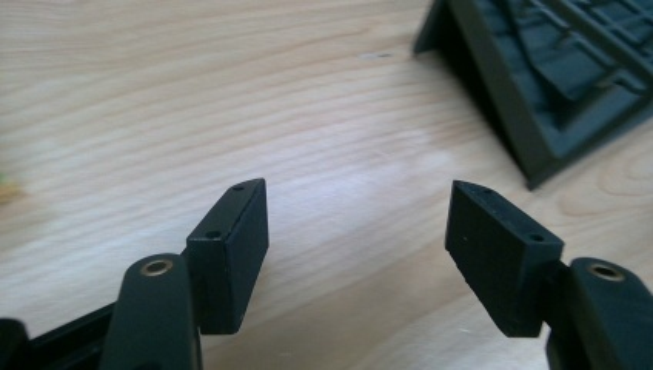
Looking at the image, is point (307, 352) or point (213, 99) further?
point (213, 99)

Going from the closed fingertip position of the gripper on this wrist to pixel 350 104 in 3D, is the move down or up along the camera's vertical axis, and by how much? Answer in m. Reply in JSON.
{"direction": "up", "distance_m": 0.044}

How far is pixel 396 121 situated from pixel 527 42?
0.065 m

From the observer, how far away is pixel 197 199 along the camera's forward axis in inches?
4.71

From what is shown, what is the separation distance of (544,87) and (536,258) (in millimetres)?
107

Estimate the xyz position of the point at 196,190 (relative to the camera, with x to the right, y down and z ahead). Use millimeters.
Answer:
(-47, 2, 121)

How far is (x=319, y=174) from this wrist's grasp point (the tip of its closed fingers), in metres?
0.027

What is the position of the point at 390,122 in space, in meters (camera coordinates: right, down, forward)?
(0.030, -0.028, 0.153)

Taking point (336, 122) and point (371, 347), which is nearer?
point (371, 347)

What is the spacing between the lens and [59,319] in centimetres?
9.5

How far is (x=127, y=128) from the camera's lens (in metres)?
0.128

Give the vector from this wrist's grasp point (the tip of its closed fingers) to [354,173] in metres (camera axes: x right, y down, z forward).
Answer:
(0.002, -0.011, 0.024)

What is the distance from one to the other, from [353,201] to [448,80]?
9.3 cm

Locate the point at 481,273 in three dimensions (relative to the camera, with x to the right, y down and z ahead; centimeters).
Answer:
(3.8, 2.2, 8.1)

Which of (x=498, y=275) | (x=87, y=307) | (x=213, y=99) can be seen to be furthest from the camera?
(x=213, y=99)

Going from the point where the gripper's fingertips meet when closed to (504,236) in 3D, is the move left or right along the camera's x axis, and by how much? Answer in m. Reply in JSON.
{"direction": "right", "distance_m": 0.028}

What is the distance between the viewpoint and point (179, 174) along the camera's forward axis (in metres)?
0.123

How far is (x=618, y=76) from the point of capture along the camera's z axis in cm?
13.1

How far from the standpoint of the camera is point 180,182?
12.1 centimetres

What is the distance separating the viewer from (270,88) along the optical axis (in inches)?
5.94

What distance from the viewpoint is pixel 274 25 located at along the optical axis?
17.3cm

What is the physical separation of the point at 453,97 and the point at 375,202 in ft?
0.257

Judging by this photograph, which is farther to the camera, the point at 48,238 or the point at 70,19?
the point at 70,19

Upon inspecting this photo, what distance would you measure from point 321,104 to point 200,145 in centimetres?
5.6

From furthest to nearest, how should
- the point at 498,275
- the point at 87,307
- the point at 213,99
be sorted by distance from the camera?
the point at 213,99 → the point at 87,307 → the point at 498,275

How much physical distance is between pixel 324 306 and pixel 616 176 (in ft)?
0.519

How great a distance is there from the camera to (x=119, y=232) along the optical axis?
0.109 m
